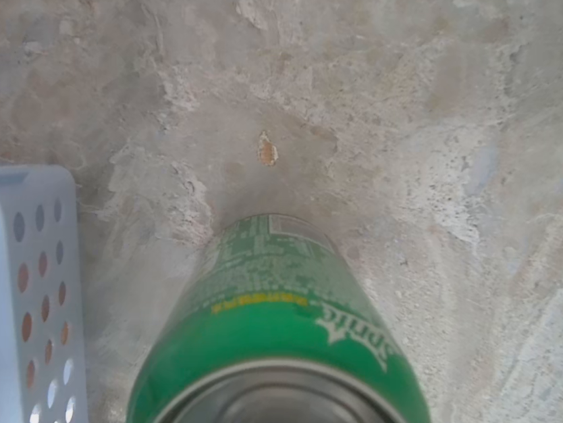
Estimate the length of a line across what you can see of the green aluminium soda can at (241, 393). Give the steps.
True size ~ 5.6 cm
Edge pixels: (131, 393), (423, 393)
Apparent size = 423 - 131 = 292 px
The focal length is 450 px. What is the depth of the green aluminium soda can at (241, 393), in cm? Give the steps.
Depth = focal length * true size / apparent size = 450 * 5.6 / 292 = 8.6 cm
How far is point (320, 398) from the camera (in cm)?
8.0
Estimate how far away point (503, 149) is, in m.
0.183
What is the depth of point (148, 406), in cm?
8.5
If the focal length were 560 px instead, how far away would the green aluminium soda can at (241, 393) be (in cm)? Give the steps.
Depth = focal length * true size / apparent size = 560 * 5.6 / 292 = 10.7 cm
